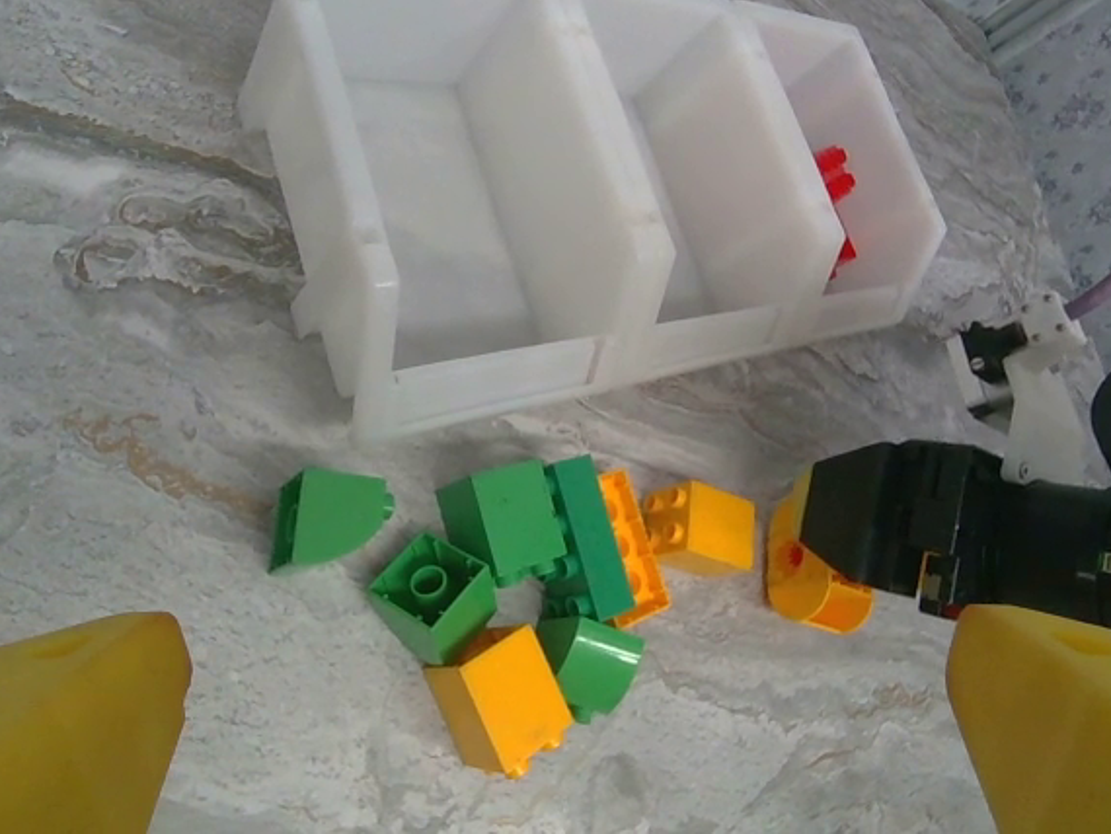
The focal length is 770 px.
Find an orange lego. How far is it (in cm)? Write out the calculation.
Pixel: (642, 566)
Edge pixels: (629, 475), (641, 620)
Size in pixels = √((641 - 629)² + (620 - 475)²) = 145 px
Real size ≈ 6.2 cm
Distance from the camera = focal length × real size / size in pixels = 770 × 6.2 / 145 = 32.9 cm
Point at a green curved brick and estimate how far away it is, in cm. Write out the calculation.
Pixel: (593, 657)
Edge pixels: (556, 675), (640, 638)
Size in pixels = √((640 - 556)² + (675 - 638)²) = 92 px
Real size ≈ 3.5 cm
Distance from the camera = focal length × real size / size in pixels = 770 × 3.5 / 92 = 29.3 cm
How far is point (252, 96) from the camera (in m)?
0.30
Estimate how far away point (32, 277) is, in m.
0.25
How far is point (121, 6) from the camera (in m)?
0.30
